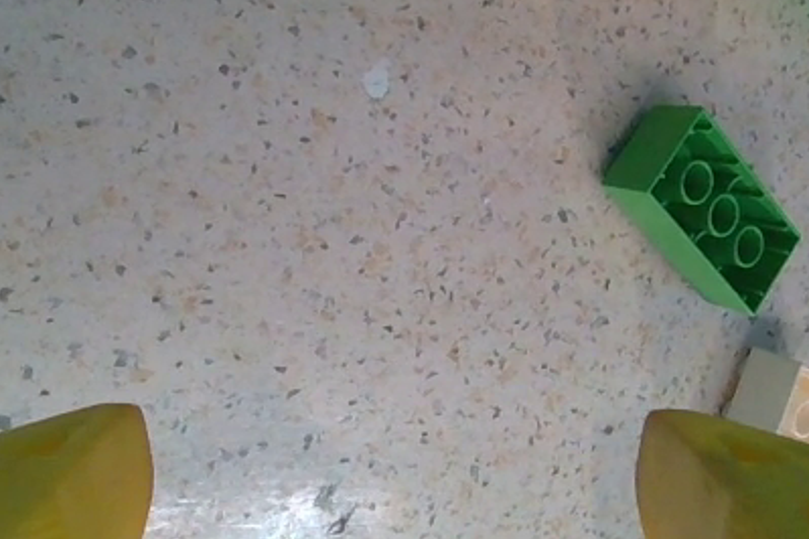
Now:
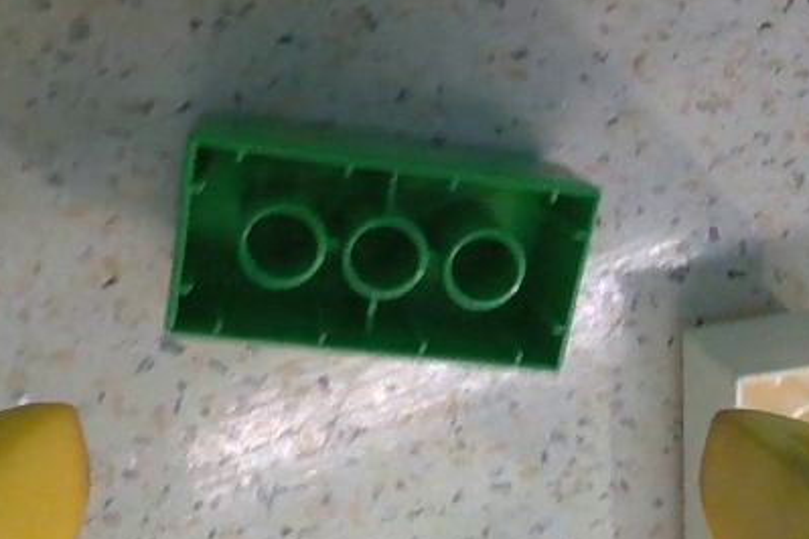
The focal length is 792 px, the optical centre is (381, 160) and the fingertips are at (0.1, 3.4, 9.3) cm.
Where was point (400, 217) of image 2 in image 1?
[735, 200]
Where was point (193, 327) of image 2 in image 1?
[656, 196]
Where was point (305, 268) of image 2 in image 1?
[696, 199]
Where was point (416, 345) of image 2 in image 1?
[717, 265]
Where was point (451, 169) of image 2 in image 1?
[767, 188]
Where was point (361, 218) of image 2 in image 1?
[725, 189]
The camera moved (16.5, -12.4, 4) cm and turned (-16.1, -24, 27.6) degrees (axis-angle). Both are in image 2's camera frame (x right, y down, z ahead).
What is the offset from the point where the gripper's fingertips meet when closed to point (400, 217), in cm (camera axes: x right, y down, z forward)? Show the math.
Match in image 1: (735, 200)
Lens distortion: small
With the camera's turn undone = (735, 200) rotated by (16.1, 24, -27.6) degrees = (1197, -402)
Shift in x = 1197 - 400 = 797 px
Pixels from centre = 1197 - 381 = 816 px
Depth = (focal length * move right - pixels from centre * move ahead) / shift = (792 * 16.5 - 816 * 4) / 797 = (13068 - 3264) / 797 = 9804 / 797 = 12.3 cm
Right of the camera = (x - centre x) * depth / focal length = (400 - 381) * 12.3 / 792 = 0.3 cm
Down from the camera = (y - centre y) * depth / focal length = (217 - 160) * 12.3 / 792 = 0.9 cm
From the fingertips = (right, down, depth) - fingertips = (0.3, 0.9, 12.3) - (0.1, 3.4, 9.3) = (0.2, -2.5, 3.0) cm
Would closing now pinch that exact spot? no
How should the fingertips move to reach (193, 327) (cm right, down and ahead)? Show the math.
Match in image 1: (656, 196)
Lens distortion: small
With the camera's turn undone = (656, 196) rotated by (16.1, 24, -27.6) degrees = (1058, -331)
Shift in x = 1058 - 193 = 865 px
Pixels from centre = 1058 - 381 = 677 px
Depth = (focal length * move right - pixels from centre * move ahead) / shift = (792 * 16.5 - 677 * 4) / 865 = (13068 - 2708) / 865 = 10360 / 865 = 12.0 cm
Right of the camera = (x - centre x) * depth / focal length = (193 - 381) * 12.0 / 792 = -2.8 cm
Down from the camera = (y - centre y) * depth / focal length = (327 - 160) * 12.0 / 792 = 2.5 cm
From the fingertips = (right, down, depth) - fingertips = (-2.8, 2.5, 12.0) - (0.1, 3.4, 9.3) = (-2.9, -0.9, 2.7) cm
Would closing now pinch that exact spot? no
